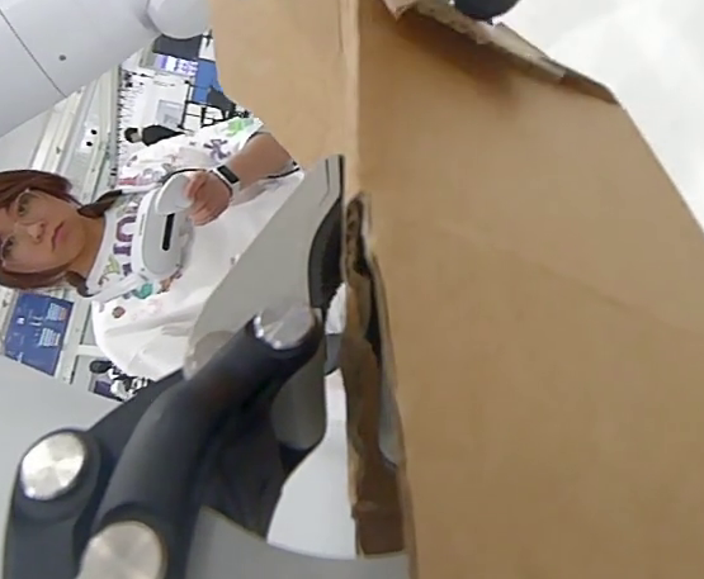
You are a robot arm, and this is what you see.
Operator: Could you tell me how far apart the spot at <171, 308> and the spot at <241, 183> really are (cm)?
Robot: Roughly 23.1 cm.
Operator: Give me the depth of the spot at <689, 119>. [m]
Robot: I'd say 0.301 m.
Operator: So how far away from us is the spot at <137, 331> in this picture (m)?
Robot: The camera is 1.023 m from the spot at <137, 331>.
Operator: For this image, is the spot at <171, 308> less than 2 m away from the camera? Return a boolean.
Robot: true
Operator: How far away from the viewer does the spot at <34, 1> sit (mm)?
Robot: Somewhere near 404 mm.
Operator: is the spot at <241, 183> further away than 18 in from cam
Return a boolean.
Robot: true
